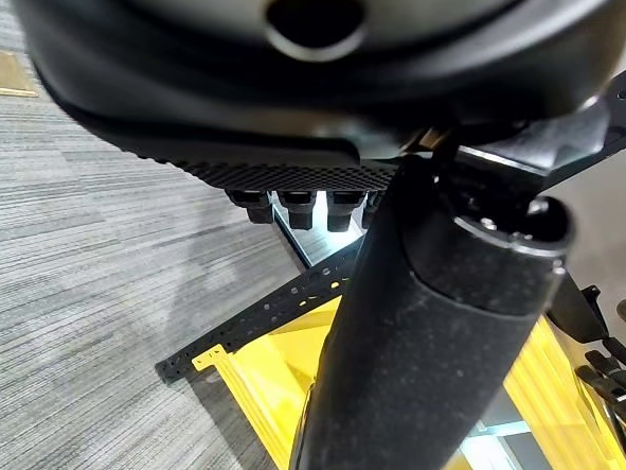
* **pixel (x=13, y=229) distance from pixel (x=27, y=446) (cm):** 32.6
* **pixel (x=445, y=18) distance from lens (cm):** 4.1
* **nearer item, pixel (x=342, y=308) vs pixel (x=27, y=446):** pixel (x=342, y=308)
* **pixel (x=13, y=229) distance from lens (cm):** 53.5
